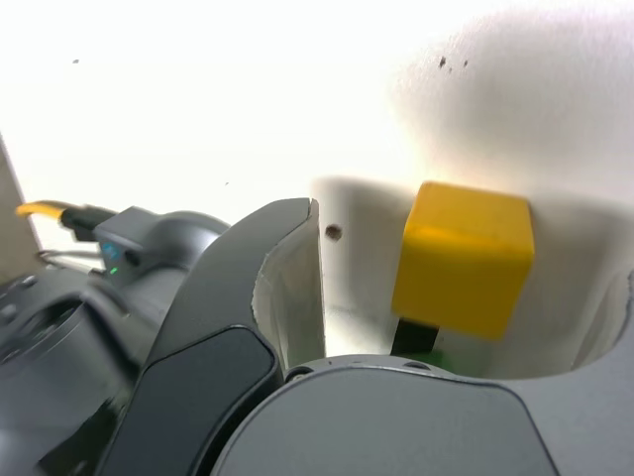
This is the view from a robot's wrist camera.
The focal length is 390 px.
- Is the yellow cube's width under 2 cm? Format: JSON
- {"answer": false}
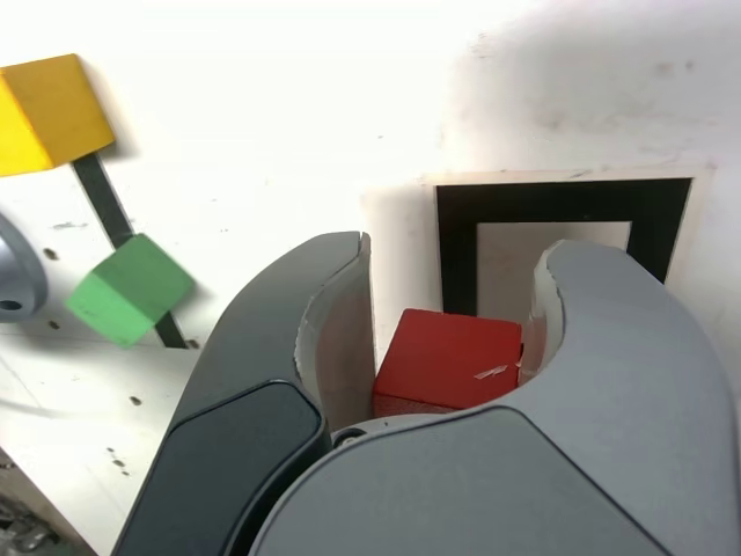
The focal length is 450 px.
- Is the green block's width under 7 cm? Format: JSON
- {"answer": true}
